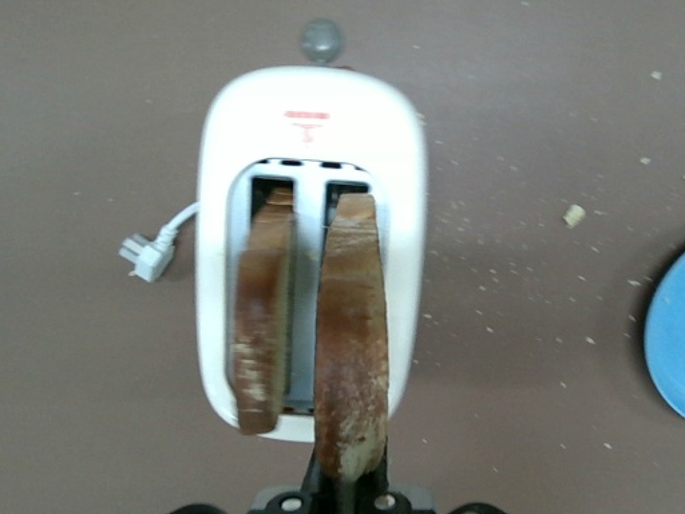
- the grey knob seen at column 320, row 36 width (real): 23 mm.
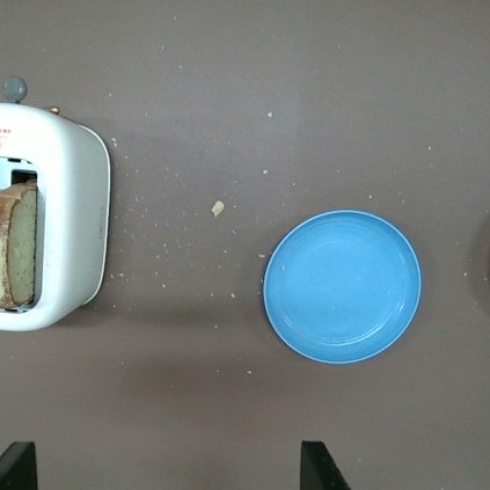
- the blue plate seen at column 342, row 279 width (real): 196 mm.
